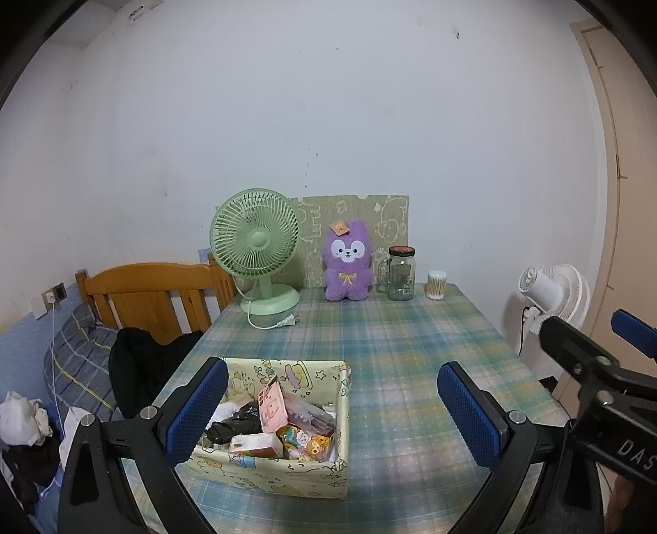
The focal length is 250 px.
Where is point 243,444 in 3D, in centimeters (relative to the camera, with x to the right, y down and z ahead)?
(-9.2, 16.4, 21.6)

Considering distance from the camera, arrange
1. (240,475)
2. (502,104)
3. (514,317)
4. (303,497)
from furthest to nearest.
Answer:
1. (514,317)
2. (502,104)
3. (303,497)
4. (240,475)

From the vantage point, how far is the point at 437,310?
2.025ft

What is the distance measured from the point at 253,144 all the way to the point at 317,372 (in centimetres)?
65.6

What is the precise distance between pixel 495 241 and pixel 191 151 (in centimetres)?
104.7

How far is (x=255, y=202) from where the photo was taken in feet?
1.692

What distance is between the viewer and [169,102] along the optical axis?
21.74 inches

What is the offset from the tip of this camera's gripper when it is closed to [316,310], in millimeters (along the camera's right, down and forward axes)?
(-38, 24, 525)

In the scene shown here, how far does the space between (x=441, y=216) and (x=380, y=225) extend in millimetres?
196

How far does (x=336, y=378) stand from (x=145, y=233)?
2.848 feet

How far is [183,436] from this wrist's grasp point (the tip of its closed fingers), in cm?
8.5

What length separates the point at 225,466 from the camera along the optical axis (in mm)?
189

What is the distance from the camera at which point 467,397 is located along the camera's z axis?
7.6cm

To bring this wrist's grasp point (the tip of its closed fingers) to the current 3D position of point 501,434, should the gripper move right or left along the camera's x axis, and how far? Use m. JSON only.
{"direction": "right", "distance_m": 0.052}

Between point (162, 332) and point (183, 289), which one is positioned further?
point (162, 332)

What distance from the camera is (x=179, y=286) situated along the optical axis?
0.785m

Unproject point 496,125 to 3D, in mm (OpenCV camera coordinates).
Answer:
(544, -537, 571)

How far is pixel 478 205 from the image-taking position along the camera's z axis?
68.5cm

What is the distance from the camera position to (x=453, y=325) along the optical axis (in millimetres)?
545

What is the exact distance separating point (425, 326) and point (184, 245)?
78.5cm

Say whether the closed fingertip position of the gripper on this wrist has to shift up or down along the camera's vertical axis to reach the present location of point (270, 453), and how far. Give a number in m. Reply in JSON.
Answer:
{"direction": "down", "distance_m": 0.135}

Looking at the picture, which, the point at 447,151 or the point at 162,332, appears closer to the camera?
the point at 447,151

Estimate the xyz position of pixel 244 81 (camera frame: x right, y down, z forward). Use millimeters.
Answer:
(-267, -630, 548)

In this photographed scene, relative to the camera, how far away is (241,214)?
20.19 inches

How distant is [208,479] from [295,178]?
28.30 inches

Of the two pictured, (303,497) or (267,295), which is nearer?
(303,497)

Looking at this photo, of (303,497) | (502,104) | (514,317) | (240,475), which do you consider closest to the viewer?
(240,475)
